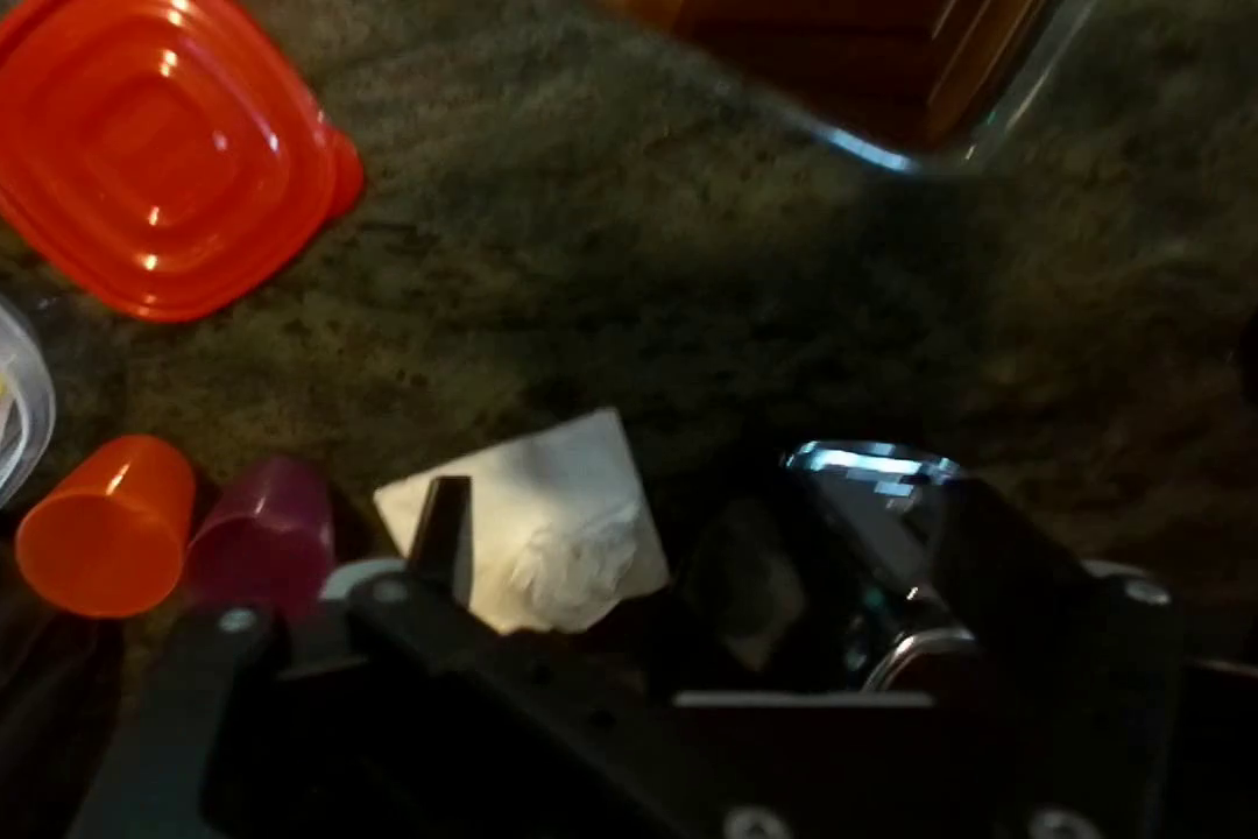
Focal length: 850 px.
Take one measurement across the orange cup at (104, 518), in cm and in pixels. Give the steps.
Actual size ≈ 7.8 cm
Edges: (66, 476), (170, 591)
Size in the image = √((170 - 66)² + (591 - 476)²) = 155 px
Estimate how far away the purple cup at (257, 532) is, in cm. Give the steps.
Actual size ≈ 6.6 cm
Edges: (203, 524), (334, 544)
Size in the image = √((334 - 203)² + (544 - 524)²) = 133 px
Distance = focal length · actual size / size in the image = 850 · 6.6 / 133 = 42.2 cm
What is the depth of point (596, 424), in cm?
52.4
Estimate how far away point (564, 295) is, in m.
0.488
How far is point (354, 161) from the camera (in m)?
0.438
